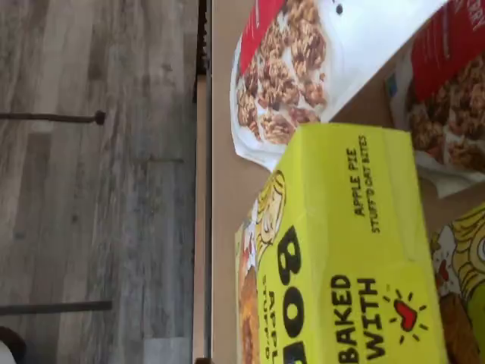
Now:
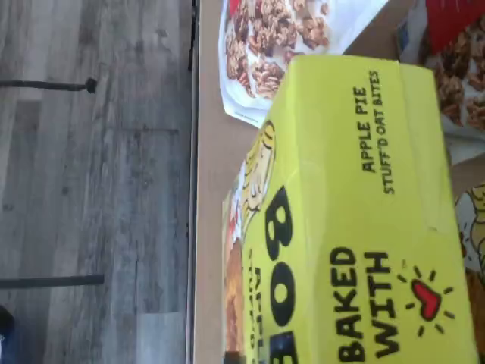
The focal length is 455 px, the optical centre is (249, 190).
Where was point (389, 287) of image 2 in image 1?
[377, 306]
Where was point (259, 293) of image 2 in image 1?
[273, 312]
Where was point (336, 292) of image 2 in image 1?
[335, 310]
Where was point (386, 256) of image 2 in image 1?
[374, 281]
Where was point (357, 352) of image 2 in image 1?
[352, 355]
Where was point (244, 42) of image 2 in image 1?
[254, 97]
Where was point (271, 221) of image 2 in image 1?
[283, 253]
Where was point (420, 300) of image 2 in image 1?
[400, 315]
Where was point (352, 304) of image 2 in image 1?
[348, 319]
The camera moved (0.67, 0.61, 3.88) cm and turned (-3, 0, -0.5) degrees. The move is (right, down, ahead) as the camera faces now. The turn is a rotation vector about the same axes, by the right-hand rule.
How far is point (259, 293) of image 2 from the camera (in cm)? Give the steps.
Match in image 1: (273, 312)
Lens distortion: small
With the camera's turn undone = (273, 312) rotated by (3, 0, 0.5) degrees = (272, 287)
Parallax in x = 272 - 259 = 13 px
Pixels from centre = 272 - 249 = 23 px
Depth = (focal length * move right - pixels from centre * move ahead) / parallax = (455 * 0.67 - 23 * 3.88) / 13 = (304.85 - 89.24) / 13 = 215.61 / 13 = 16.6 cm
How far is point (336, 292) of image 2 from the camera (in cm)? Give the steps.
Match in image 1: (335, 310)
Lens distortion: small
With the camera's turn undone = (335, 310) rotated by (3, 0, 0.5) degrees = (333, 286)
Parallax in y = 286 - 292 = -6 px, too small to triangulate
Estimated depth ≈ 11.9 cm
